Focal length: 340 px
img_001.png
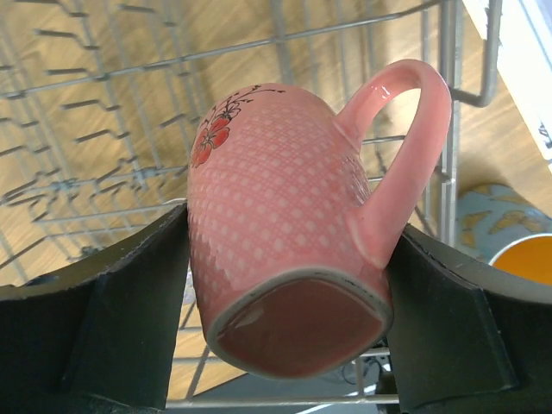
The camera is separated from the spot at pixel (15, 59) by 372mm.
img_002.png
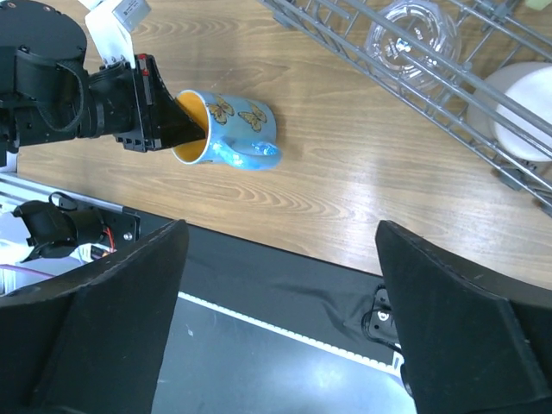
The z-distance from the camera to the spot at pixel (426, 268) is 94mm.
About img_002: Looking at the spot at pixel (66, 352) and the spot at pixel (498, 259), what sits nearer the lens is the spot at pixel (66, 352).
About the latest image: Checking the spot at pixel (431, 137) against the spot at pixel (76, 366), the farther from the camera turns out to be the spot at pixel (431, 137).
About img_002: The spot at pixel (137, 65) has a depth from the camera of 346mm.
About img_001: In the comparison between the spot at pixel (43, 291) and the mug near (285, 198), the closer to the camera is the spot at pixel (43, 291).
